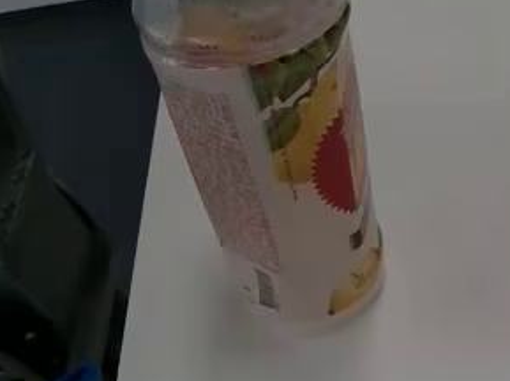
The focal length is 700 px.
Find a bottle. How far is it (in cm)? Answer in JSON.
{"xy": [244, 22], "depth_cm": 19.2}
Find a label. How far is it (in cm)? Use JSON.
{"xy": [285, 170], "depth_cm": 23.0}
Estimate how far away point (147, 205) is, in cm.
34.8
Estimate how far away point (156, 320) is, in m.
0.298
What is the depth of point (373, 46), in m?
0.437
